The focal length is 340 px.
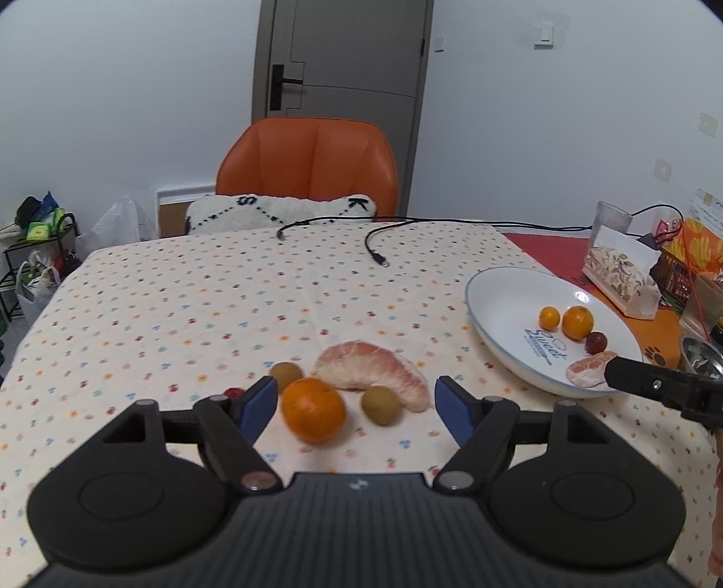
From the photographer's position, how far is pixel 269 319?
31.2 cm

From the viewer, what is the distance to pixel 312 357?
0.276 m

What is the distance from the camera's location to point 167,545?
1.47 inches

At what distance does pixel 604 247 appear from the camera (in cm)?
45.4

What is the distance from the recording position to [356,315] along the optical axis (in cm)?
33.2

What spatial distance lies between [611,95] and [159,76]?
1791 mm

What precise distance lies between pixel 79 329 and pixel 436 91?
1754mm

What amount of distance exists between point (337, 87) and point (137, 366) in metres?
1.628

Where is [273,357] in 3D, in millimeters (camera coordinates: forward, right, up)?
(271, -70, -45)

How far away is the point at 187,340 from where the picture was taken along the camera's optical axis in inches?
10.77

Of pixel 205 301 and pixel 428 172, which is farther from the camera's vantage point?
pixel 428 172

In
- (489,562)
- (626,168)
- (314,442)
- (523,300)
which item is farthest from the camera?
(626,168)

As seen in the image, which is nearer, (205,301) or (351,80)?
(205,301)

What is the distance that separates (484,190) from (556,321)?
1.104 meters

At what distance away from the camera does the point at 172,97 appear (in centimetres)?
118.6

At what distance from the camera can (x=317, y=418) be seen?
19.0 cm

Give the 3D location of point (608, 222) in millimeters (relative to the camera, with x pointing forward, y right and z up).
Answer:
(464, 445, 143)

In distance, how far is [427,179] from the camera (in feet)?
5.472

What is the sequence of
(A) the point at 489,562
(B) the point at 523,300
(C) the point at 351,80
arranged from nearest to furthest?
1. (A) the point at 489,562
2. (B) the point at 523,300
3. (C) the point at 351,80

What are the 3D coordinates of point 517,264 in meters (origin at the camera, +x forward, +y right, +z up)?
(0.481, 0.248, 0.059)

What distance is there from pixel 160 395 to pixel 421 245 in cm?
40.6

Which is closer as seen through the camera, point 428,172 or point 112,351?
point 112,351

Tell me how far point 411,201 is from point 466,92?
2.408 feet
